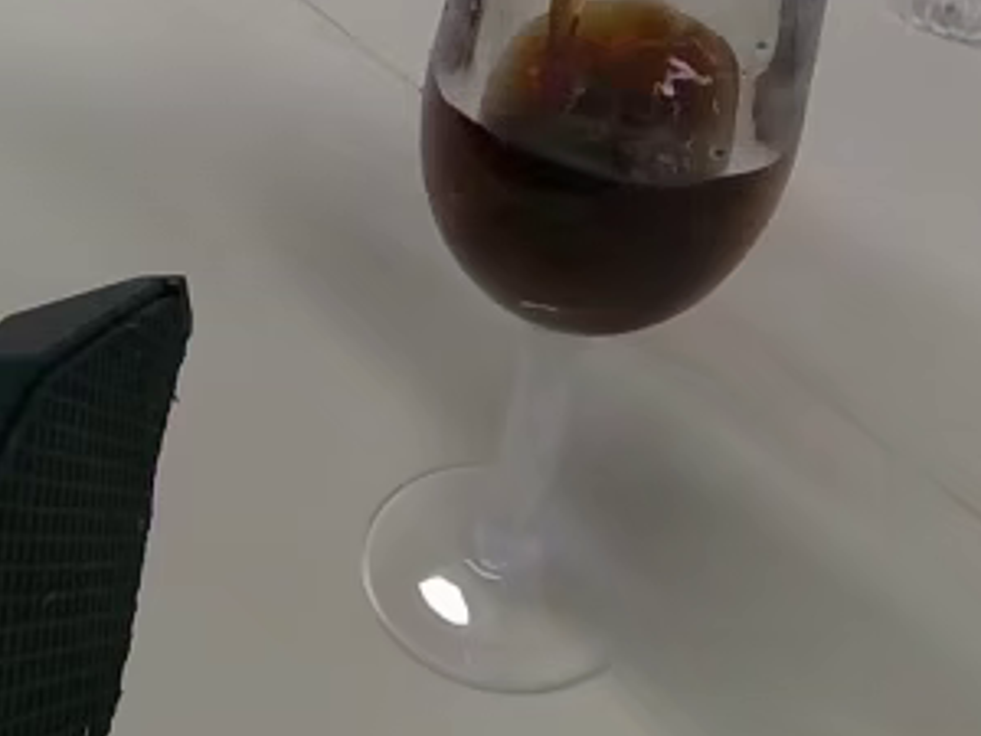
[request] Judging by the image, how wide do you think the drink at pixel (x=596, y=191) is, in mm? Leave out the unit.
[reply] 60
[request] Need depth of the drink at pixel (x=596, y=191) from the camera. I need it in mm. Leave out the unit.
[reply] 224
